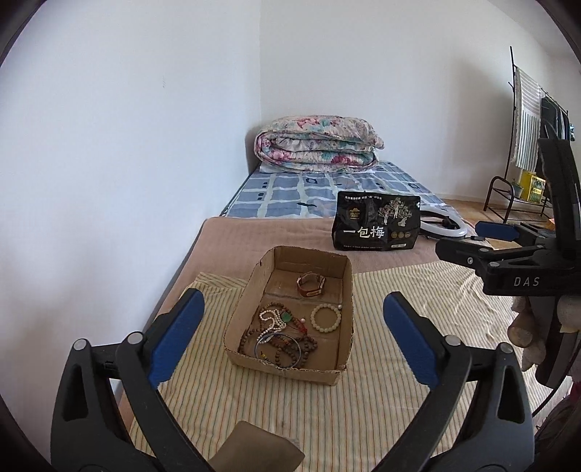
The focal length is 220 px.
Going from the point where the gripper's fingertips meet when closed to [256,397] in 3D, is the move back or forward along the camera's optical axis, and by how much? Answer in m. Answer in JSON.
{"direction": "forward", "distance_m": 0.118}

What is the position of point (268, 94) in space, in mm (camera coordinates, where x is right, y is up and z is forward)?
(-176, 997, 1451)

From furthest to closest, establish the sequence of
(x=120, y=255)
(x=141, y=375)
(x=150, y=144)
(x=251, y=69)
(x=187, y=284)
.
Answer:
(x=251, y=69), (x=187, y=284), (x=150, y=144), (x=120, y=255), (x=141, y=375)

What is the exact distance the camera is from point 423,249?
0.560 meters

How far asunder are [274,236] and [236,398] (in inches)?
17.28

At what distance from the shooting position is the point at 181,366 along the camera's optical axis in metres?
0.279

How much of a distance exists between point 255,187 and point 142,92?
0.779m

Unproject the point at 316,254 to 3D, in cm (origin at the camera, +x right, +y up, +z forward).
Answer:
(5.0, -5.4, 46.2)

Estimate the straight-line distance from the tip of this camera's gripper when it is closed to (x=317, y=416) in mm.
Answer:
241

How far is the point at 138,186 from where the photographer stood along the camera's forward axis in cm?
34.3

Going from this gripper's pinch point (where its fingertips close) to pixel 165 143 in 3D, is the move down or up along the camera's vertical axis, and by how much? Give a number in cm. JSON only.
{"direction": "up", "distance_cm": 22.6}

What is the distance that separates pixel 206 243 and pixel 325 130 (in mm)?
883

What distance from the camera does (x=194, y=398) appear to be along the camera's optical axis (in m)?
0.234

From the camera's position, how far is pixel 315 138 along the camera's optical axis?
116.2 centimetres

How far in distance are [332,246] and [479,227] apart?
0.410 metres

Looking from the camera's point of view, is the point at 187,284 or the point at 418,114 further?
the point at 418,114

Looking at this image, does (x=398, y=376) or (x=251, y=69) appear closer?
(x=398, y=376)

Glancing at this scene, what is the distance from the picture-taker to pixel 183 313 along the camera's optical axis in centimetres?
9.2

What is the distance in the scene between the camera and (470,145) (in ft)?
4.889

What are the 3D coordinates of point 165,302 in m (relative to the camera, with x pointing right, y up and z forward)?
(-0.261, -0.153, 0.393)

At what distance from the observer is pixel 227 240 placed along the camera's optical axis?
23.61 inches

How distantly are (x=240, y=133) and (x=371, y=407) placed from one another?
1.149 m

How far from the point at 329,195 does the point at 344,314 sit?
63.7 centimetres

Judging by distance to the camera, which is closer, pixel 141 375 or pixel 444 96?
pixel 141 375

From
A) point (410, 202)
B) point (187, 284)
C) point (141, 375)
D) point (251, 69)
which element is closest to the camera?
point (141, 375)

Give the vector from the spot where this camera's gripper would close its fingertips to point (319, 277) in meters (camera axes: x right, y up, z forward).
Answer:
(0.057, -0.063, 0.311)

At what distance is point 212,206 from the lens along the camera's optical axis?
2.434 ft
